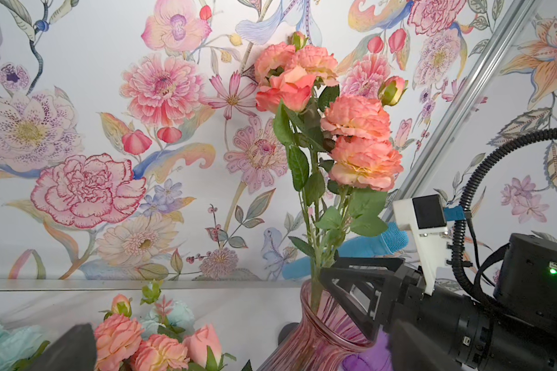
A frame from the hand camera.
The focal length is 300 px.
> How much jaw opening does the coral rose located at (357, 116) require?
Maybe 43mm.
